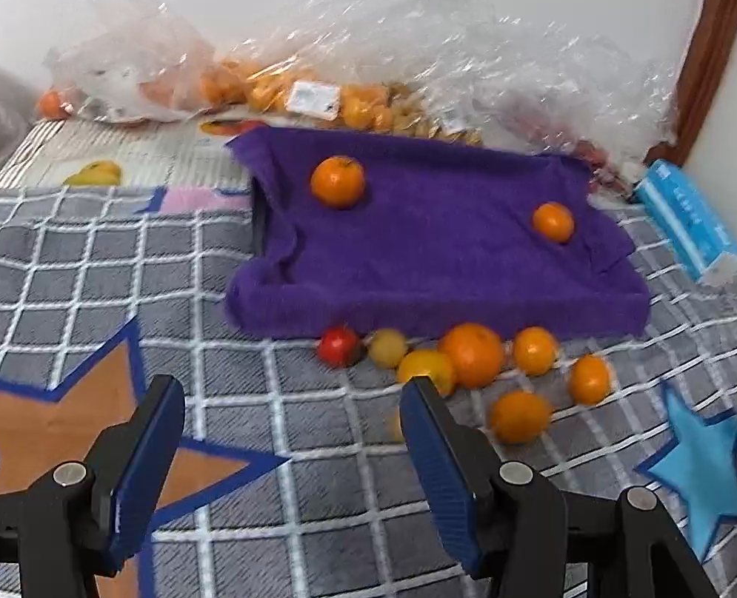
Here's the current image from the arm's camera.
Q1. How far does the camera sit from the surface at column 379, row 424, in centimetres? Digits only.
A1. 24.8

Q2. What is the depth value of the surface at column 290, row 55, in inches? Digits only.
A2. 17.5

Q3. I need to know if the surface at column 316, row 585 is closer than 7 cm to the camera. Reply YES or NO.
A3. NO

